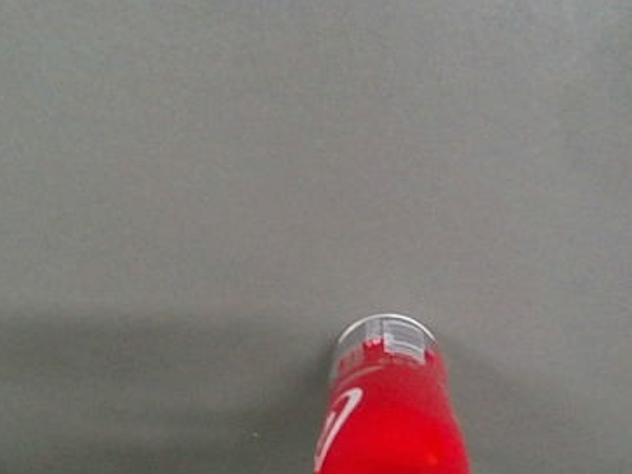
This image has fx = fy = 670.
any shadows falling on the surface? Yes, there are darker shadowed areas toward the bottom of the view.
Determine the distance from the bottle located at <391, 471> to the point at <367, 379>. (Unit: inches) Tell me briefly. Roughly 2.2 inches in a straight line.
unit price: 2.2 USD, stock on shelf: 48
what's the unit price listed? The unit price is 2.2 USD.
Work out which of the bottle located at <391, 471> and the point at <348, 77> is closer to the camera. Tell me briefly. That's the bottle located at <391, 471>.
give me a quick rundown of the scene A red drink can with white lettering and a silvery rim sits at the bottom of the view, partly cut off by the frame. The rest is a plain grey surface with soft shadows near the can.
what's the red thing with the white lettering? A red drink can
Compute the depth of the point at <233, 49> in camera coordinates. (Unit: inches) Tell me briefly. Maybe 11.8 inches.
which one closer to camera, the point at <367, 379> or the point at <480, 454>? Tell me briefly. The point at <367, 379> is in front.
